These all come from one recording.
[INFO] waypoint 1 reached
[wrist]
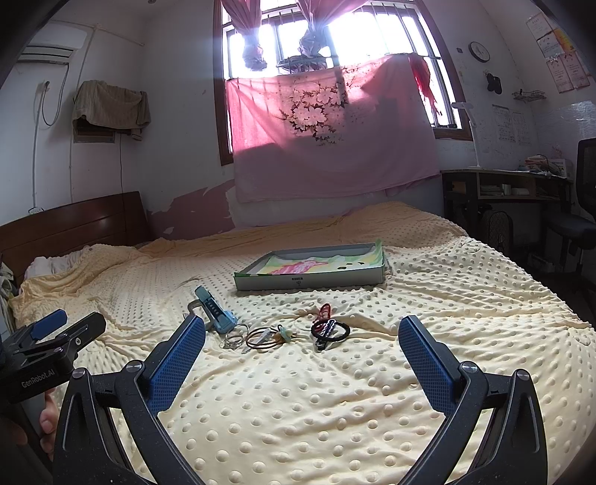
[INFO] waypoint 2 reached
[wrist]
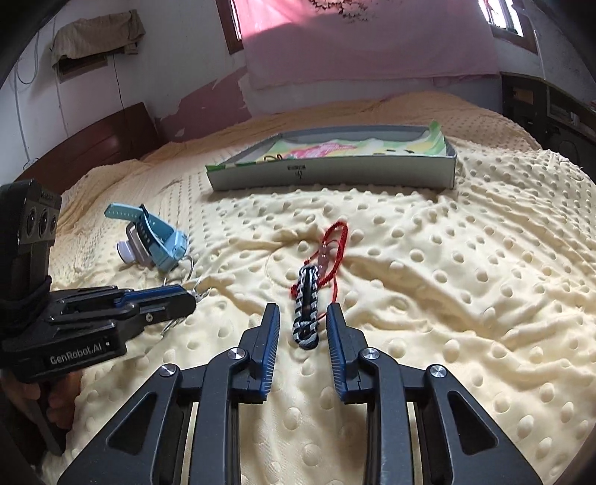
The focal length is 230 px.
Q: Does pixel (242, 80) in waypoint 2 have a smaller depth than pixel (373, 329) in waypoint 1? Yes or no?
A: no
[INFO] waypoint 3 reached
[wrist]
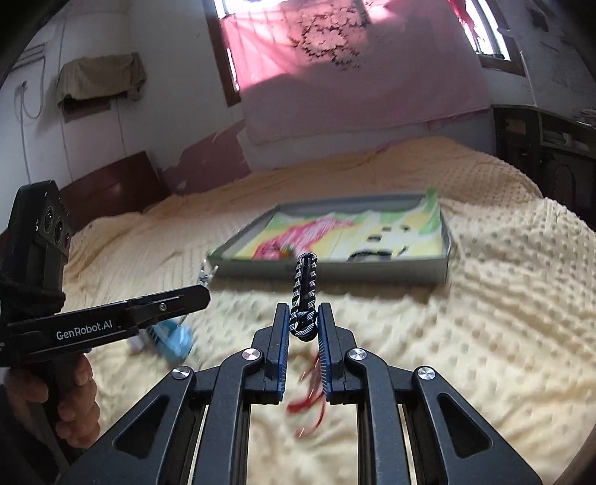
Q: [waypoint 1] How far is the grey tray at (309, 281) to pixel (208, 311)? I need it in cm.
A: about 21.5 cm
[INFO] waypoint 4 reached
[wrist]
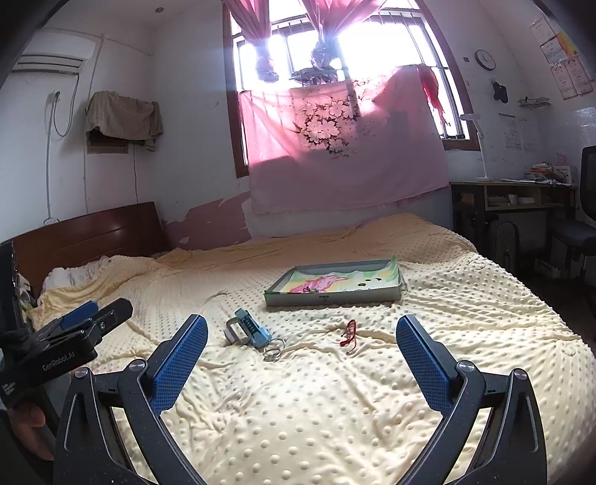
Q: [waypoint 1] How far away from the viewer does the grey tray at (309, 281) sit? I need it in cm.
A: about 47.9 cm
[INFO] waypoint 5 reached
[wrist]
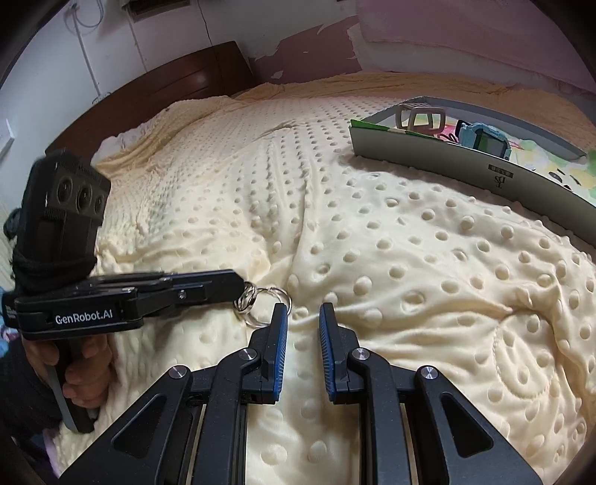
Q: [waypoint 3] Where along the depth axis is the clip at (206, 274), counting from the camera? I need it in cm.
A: about 37.1 cm
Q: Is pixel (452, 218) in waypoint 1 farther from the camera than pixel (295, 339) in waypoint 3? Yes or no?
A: yes
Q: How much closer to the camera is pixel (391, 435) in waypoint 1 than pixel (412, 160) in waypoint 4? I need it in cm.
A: 109.3 cm
